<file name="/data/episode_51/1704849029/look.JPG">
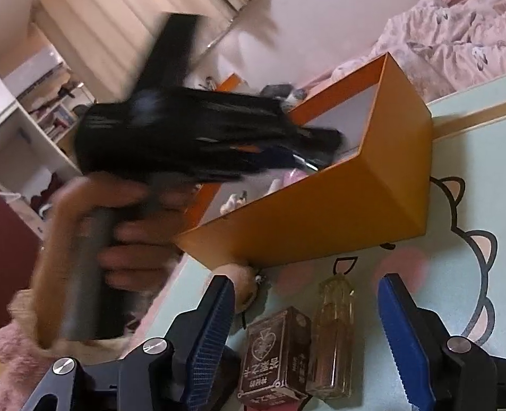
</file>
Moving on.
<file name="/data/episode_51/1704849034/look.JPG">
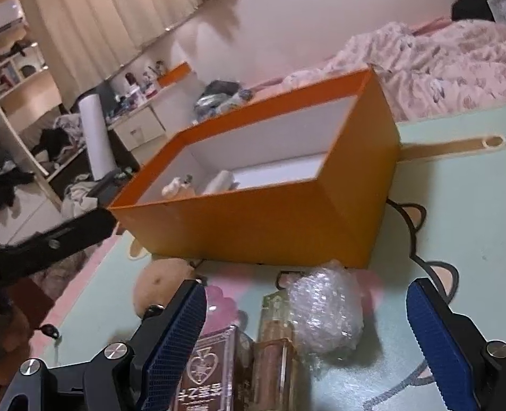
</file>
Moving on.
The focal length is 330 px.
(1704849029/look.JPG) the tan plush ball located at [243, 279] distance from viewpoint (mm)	253
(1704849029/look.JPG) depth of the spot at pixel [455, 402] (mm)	51
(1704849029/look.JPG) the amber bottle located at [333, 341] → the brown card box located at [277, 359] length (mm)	34
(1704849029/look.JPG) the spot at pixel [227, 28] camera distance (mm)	1568
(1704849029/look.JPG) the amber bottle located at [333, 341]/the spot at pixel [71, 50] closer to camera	amber bottle located at [333, 341]
